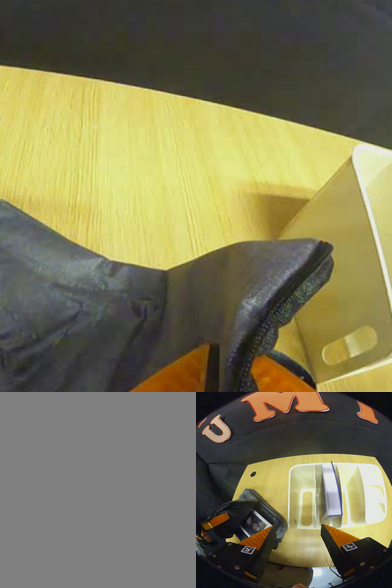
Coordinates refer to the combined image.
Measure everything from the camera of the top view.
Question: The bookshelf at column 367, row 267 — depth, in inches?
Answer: 13.2 inches

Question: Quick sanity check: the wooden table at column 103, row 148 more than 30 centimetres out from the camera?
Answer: Yep

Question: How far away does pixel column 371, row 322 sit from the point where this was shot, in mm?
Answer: 317 millimetres

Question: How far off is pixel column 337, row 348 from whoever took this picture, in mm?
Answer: 395 millimetres

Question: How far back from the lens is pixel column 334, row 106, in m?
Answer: 0.721 metres

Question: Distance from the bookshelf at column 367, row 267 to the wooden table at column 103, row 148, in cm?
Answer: 37.6 centimetres

